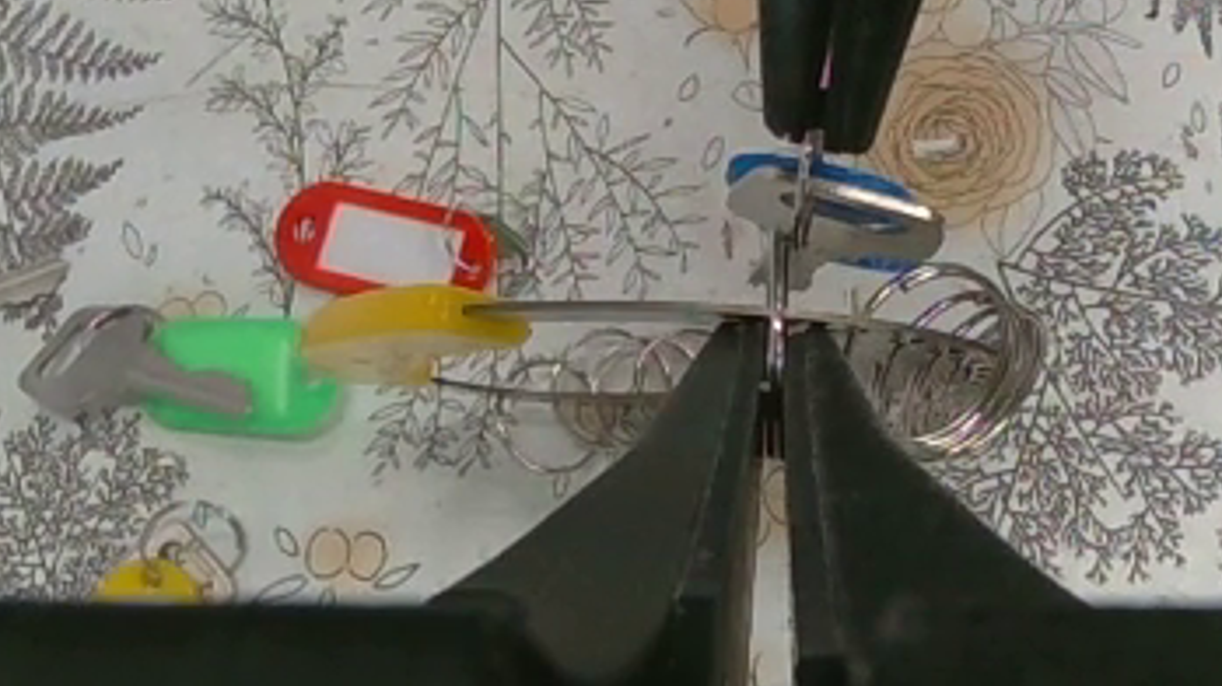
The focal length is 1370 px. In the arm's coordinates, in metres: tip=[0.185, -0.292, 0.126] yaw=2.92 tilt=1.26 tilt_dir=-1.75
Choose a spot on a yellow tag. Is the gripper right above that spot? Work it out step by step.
Yellow tag: at (383, 334)
Where the gripper would land: (855, 504)
Gap right in the image ≈ -0.045 m
Gap up in the image ≈ 0.004 m
Image right, in the arm's axes = (cos(yaw), sin(yaw)) = (cos(2.92), sin(2.92)) = (-0.976, 0.220)
Image up, in the arm's axes = (-sin(yaw), cos(yaw)) = (-0.220, -0.976)
Move = gap right × image right + gap up × image up = -0.045 × (-0.976, 0.220) + 0.004 × (-0.220, -0.976) = (0.043, -0.014) m
Target = tip + move = (0.185, -0.292) + (0.043, -0.014) = (0.228, -0.306) m
Distance to move = √(0.043² + (-0.014)²) = 0.045 m
Lined up (within 0.02 m)? 0.045 ≥ 0.02, so no
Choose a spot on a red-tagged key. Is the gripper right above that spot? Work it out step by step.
Red-tagged key: at (351, 239)
Where the gripper would land: (855, 504)
Gap right in the image ≈ -0.101 m
Gap up in the image ≈ 0.054 m
Image right, in the arm's axes = (cos(yaw), sin(yaw)) = (cos(2.92), sin(2.92)) = (-0.976, 0.220)
Image up, in the arm's axes = (-sin(yaw), cos(yaw)) = (-0.220, -0.976)
Move = gap right × image right + gap up × image up = -0.101 × (-0.976, 0.220) + 0.054 × (-0.220, -0.976) = (0.087, -0.075) m
Target = tip + move = (0.185, -0.292) + (0.087, -0.075) = (0.272, -0.367) m
Distance to move = √(0.087² + (-0.075)²) = 0.115 m
Lined up (within 0.02 m)? 0.115 ≥ 0.02, so no
